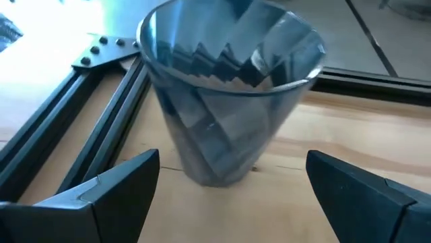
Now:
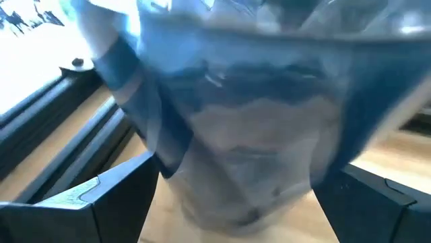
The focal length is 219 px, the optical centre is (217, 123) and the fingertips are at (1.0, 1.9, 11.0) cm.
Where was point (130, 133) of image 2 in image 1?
[142, 99]
